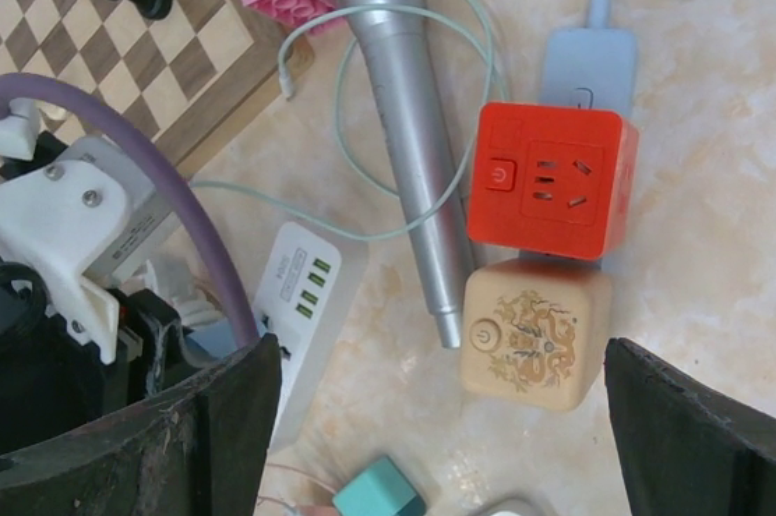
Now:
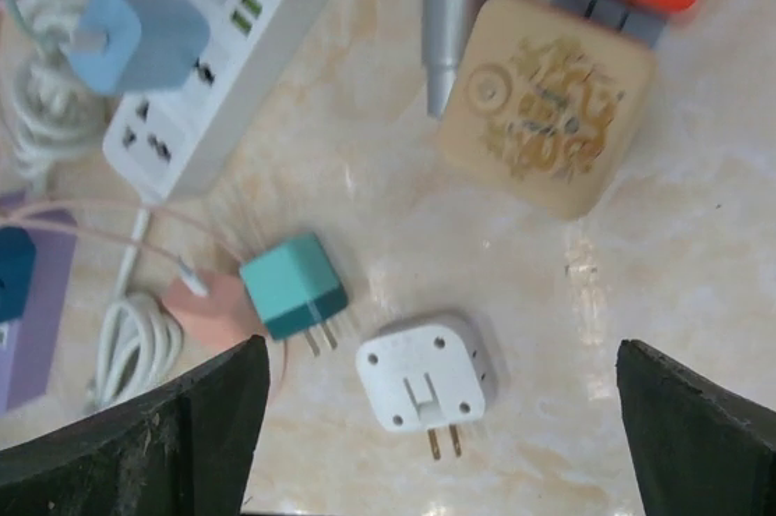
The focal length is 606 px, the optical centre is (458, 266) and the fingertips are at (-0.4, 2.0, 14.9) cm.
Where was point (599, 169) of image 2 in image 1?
[577, 372]
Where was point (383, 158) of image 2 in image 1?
[427, 383]
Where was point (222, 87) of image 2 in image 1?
[298, 358]
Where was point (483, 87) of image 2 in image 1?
[481, 334]
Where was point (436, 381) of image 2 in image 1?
out of view
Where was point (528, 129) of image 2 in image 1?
[519, 355]
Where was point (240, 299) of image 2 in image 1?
out of view
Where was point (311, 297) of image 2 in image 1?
[395, 510]
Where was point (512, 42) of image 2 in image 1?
[493, 301]
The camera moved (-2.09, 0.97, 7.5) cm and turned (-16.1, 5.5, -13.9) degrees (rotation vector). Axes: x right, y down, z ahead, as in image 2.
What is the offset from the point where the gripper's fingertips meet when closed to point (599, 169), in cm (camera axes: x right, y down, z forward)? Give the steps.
Same point in image 1: (577, 372)
Lens distortion: small
Corrected for the turn = (577, 372) rotated by (16.1, -5.5, 13.9) degrees = (509, 220)
Disparity in x = 509 − 599 = -90 px
Pixels from centre = 509 − 458 = 51 px
Depth = (focal length × move right − pixels from centre × move ahead) / disparity = (606 × (-2.09) − 51 × 7.5) / (-90) = (-1266.54 − 382.5) / (-90) = -1649.04 / (-90) = 18.3 cm
Right of the camera = (x − centre x) × depth / focal length = (599 − 458) × 18.3 / 606 = 4.3 cm
Down from the camera = (y − centre y) × depth / focal length = (169 − 266) × 18.3 / 606 = -2.9 cm
Offset = (right, down, depth) − fingertips = (4.3, -2.9, 18.3) − (-0.4, 2.0, 14.9) = (4.7, -4.9, 3.4) cm
If I closed now, would that point be between the fingertips? no
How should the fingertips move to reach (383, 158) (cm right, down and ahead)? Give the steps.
Same point in image 1: (427, 383)
Lens distortion: small
Corrected for the turn = (427, 383) rotated by (16.1, -5.5, 13.9) degrees = (362, 195)
Disparity in y = 195 − 158 = 37 px
Pixels from centre = 195 − 266 = -71 px
Depth = (focal length × move down − pixels from centre × move ahead) / disparity = (606 × 0.97 − (-71) × 7.5) / 37 = (587.82 − (-532.5)) / 37 = 1120.32 / 37 = 30.3 cm
Right of the camera = (x − centre x) × depth / focal length = (383 − 458) × 30.3 / 606 = -3.8 cm
Down from the camera = (y − centre y) × depth / focal length = (158 − 266) × 30.3 / 606 = -5.4 cm
Offset = (right, down, depth) − fingertips = (-3.8, -5.4, 30.3) − (-0.4, 2.0, 14.9) = (-3.4, -7.4, 15.4) cm
If I closed now, would that point be between the fingertips? no
